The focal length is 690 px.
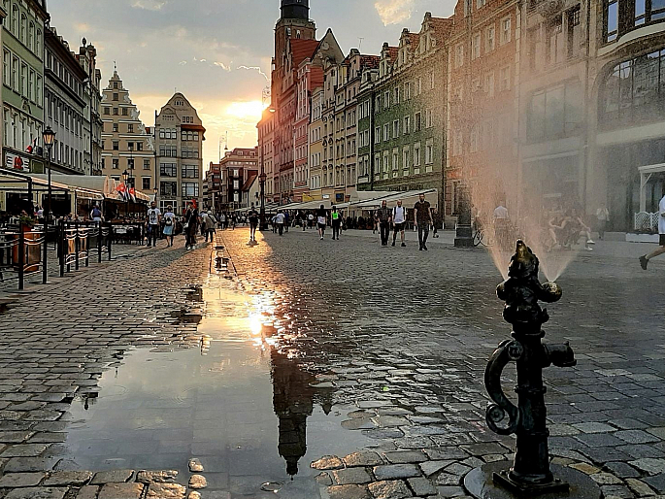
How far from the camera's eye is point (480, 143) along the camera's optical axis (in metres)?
44.4

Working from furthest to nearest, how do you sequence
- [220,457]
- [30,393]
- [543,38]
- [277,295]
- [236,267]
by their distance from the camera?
[543,38]
[236,267]
[277,295]
[30,393]
[220,457]

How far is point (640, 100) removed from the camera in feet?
98.9

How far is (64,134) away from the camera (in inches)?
2153

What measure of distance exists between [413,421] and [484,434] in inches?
17.7

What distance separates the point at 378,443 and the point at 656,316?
5944 millimetres

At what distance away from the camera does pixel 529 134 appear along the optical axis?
36906mm

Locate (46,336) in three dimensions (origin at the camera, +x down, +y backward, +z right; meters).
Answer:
(0.89, -7.05, -2.93)

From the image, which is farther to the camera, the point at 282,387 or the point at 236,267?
the point at 236,267

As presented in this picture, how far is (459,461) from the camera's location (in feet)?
11.7

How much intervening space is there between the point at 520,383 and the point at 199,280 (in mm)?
10800

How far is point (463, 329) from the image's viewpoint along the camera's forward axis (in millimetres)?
7622

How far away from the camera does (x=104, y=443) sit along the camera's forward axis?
380 centimetres

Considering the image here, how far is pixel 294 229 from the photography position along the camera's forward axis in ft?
215

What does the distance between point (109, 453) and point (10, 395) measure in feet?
5.17

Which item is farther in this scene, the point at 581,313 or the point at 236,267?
the point at 236,267

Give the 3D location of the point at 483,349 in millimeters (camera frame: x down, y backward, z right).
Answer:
(943, -6490, 1423)

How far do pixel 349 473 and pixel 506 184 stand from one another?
3978 centimetres

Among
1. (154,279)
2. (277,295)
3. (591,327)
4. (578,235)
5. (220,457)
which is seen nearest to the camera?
(220,457)

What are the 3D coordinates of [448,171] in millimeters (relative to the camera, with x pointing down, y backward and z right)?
(-5623, -49320, 8307)

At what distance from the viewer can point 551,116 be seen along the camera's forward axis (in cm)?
3527

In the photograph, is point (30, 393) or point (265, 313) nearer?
point (30, 393)

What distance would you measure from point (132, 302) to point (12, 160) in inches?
1309
